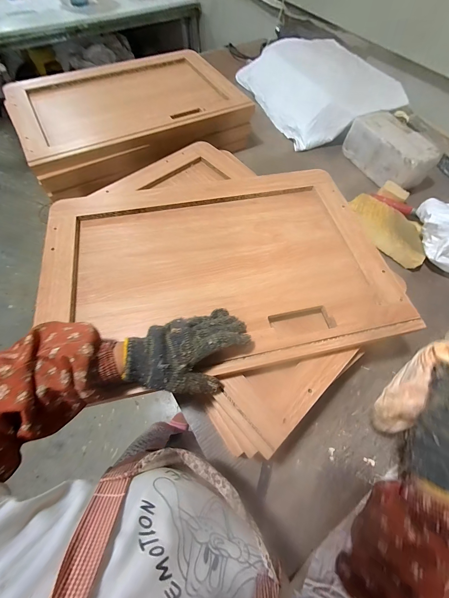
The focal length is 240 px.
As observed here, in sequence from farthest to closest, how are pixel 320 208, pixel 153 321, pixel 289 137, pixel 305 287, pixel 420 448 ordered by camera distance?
pixel 289 137 > pixel 320 208 > pixel 305 287 > pixel 153 321 > pixel 420 448

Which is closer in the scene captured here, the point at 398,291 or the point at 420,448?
the point at 420,448

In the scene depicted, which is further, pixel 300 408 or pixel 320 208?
pixel 320 208

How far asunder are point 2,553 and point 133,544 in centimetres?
8.4

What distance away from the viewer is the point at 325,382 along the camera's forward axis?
0.353 m

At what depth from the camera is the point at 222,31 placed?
4.227 ft

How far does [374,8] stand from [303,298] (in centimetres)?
133.9

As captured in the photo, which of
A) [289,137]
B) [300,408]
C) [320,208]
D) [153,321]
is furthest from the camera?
[289,137]

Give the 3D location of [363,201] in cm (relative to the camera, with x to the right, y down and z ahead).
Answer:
(34.2, -24.0, 59.1)

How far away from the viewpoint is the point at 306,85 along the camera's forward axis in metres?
0.775

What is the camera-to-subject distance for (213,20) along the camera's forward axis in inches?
51.35

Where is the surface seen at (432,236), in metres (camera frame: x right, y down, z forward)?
(0.460, -0.137, 0.529)

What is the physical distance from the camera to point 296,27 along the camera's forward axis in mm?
974

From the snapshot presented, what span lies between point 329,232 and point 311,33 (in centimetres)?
103.7

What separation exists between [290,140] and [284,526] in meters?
0.952

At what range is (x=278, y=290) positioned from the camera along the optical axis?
16.15 inches

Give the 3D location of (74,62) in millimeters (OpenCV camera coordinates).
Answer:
(-918, -1451, 1470)

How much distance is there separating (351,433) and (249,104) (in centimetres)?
79.9

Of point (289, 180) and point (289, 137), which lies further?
point (289, 137)

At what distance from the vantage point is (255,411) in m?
0.334

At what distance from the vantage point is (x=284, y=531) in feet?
1.160

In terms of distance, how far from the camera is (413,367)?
0.321 meters

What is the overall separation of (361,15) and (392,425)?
1.499 meters
